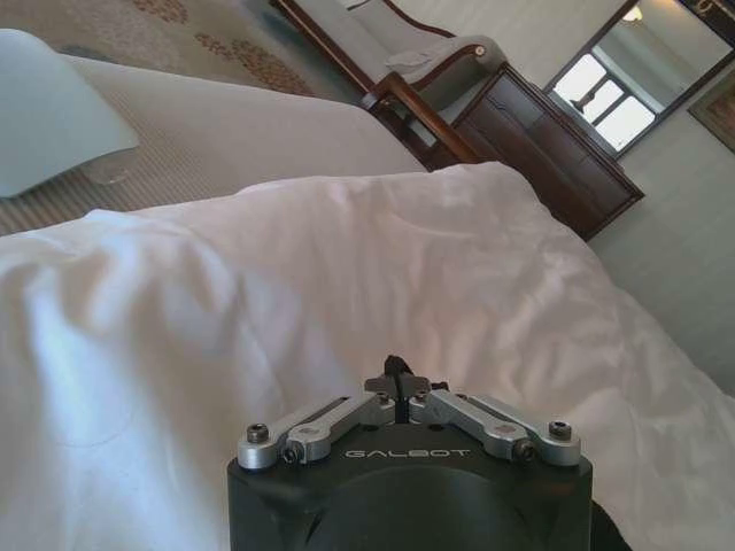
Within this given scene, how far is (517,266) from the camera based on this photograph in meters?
0.736

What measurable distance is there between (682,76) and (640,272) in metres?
1.224

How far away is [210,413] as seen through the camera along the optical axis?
214 millimetres

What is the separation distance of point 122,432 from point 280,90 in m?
2.469

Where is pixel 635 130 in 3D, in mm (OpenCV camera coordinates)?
(1682, -959, 2858)

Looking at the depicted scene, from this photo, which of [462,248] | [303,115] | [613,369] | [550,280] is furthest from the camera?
[303,115]

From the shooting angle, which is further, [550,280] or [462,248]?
[550,280]

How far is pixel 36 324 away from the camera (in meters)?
0.173

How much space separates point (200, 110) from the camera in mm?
775

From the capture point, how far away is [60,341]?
176mm

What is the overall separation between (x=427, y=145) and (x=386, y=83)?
5.965 ft

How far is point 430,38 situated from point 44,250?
3.334m

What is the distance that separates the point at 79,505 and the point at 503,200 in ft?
3.345

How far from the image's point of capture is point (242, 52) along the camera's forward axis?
2387 mm

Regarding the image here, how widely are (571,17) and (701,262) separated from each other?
1.767 m

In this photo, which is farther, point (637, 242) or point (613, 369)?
point (637, 242)

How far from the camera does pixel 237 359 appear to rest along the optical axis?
237 millimetres

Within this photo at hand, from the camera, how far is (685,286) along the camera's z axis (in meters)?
2.972

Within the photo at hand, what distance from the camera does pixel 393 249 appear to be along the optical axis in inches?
17.58

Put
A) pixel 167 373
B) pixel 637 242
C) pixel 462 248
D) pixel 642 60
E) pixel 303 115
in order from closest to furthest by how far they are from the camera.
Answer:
1. pixel 167 373
2. pixel 462 248
3. pixel 303 115
4. pixel 642 60
5. pixel 637 242

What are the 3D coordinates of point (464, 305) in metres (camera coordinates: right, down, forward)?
(0.106, 0.028, 0.512)

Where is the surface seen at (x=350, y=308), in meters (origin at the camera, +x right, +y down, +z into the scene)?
(-0.014, 0.020, 0.335)
